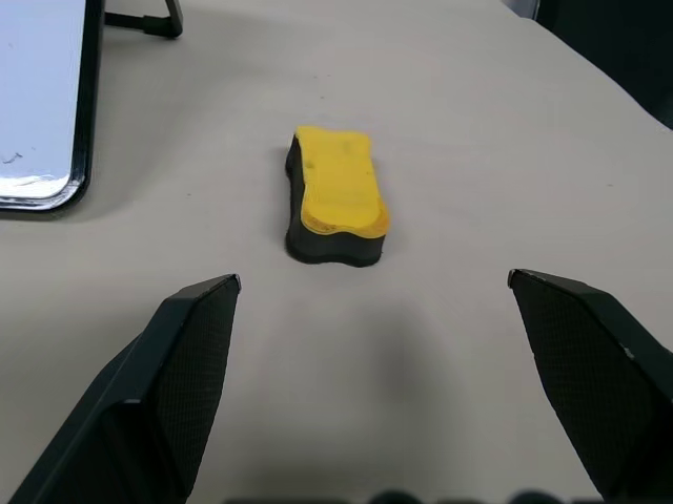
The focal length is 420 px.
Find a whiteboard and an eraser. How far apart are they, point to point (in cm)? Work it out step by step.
Whiteboard: at (40, 30), depth ~ 14.6 cm
Eraser: at (340, 221), depth ~ 14.6 cm
Gap across the image ~ 12.6 cm
Depth gap = 14.6 - 14.6 = 0.0 cm
Straight-line distance = sqrt(gap across the image**2 + depth gap**2) = sqrt(12.6**2 + 0.0**2) = 12.6 cm
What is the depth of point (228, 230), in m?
0.160
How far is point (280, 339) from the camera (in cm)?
12.9
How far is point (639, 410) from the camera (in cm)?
6.1
